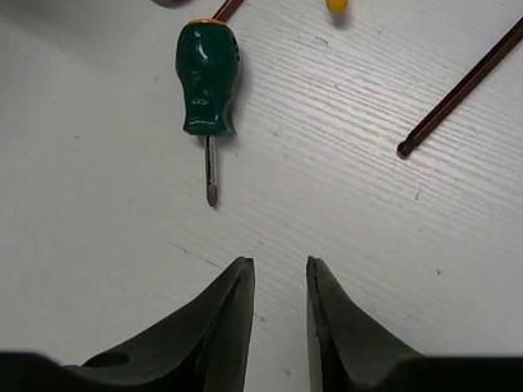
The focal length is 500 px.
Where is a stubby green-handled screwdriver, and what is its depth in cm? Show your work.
Location: (207, 56)
Edge pixels: (208, 19), (208, 202)
Apparent size = 202 − 19 = 183 px
True size ≈ 9.6 cm
Depth = focal length × true size / apparent size = 500 × 9.6 / 183 = 26.2 cm
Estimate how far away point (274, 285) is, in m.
0.277
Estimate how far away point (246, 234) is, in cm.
28.0
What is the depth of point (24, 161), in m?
0.305
